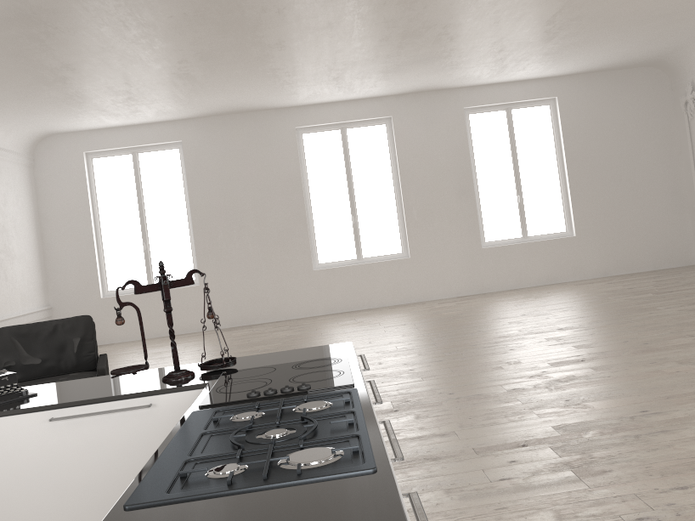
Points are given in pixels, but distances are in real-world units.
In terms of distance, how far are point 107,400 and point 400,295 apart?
36.2 ft

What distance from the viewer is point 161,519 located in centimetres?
147

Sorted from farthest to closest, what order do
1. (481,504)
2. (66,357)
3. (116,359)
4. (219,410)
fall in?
(116,359), (66,357), (481,504), (219,410)

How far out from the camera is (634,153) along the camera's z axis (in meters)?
13.8

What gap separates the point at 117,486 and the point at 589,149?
12.5m

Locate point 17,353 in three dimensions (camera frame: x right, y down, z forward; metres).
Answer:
(-2.84, 0.80, 6.61)

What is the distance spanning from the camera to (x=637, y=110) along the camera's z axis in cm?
1383

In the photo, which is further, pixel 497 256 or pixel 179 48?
pixel 497 256

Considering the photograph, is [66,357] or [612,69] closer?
[66,357]

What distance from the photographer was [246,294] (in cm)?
1366

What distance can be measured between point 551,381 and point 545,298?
19.1ft

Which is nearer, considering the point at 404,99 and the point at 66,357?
the point at 66,357

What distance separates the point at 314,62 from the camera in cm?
1032

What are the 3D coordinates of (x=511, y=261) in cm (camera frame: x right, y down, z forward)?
(304, 1, 1383)

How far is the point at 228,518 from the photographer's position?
1421mm

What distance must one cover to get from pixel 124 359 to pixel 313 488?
1008 centimetres

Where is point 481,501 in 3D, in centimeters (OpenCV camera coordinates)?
(66, 118, 373)

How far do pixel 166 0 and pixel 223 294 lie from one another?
726 cm

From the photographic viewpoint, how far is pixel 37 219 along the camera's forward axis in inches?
528

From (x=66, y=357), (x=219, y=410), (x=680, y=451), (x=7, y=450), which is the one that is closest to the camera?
(x=219, y=410)

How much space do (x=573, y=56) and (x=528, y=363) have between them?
701 cm

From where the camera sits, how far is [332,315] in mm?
13360

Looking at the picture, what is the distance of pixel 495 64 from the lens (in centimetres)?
1192
